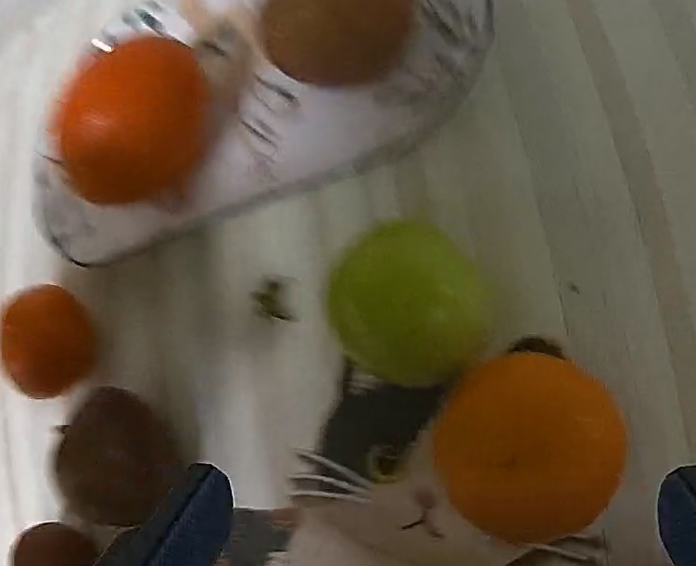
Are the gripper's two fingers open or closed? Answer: The gripper's fingers are spread wide open.
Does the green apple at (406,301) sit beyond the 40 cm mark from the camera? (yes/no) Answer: No.
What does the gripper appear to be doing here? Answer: Picking up or sorting fruit
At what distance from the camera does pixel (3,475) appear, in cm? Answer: 33.3
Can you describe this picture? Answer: A gripper's dark blue fingertips hover over a pale wood-grain surface with several round fruits, some of them on a tray and others near a printed cat face.
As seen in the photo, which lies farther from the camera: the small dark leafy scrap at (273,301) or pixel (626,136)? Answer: small dark leafy scrap at (273,301)
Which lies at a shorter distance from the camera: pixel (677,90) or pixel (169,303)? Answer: pixel (677,90)
